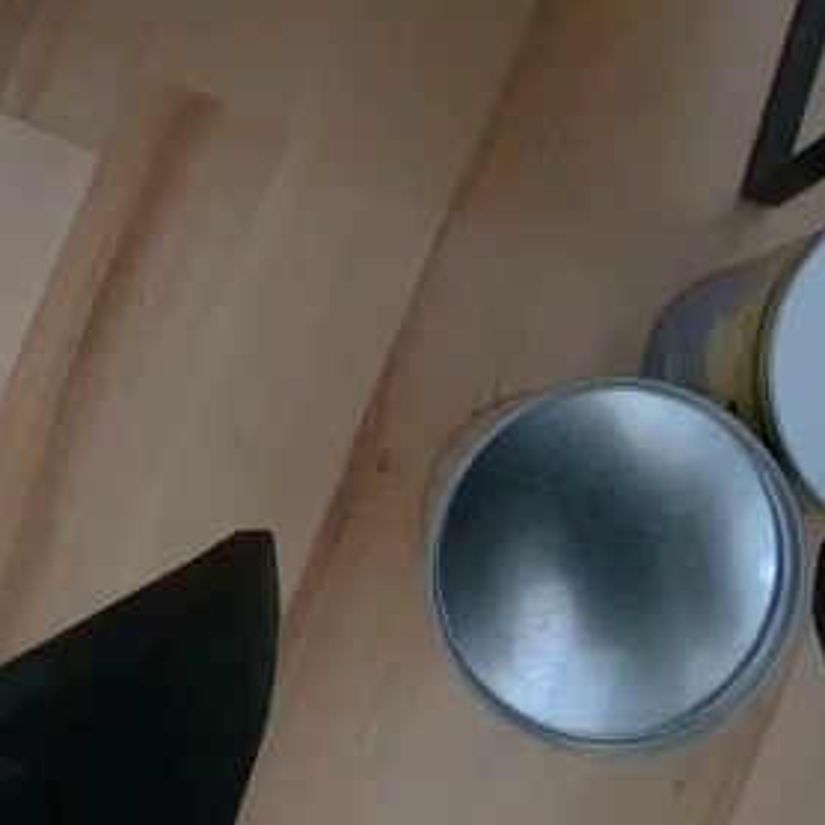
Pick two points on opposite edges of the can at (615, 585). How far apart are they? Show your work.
Physical size ≈ 6.8 cm
Opposite edges: (615, 381), (615, 749)
Size in the image = 749 − 381 = 368 px
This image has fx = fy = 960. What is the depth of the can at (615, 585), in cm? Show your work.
Distance = focal length × physical size ÷ size in the image = 960 × 6.8 ÷ 368 = 17.7 cm
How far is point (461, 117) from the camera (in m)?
0.266
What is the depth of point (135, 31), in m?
0.261
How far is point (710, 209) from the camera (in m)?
0.271
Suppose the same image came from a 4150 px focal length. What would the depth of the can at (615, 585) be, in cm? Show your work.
Distance = focal length × physical size ÷ size in the image = 4150 × 6.8 ÷ 368 = 76.7 cm
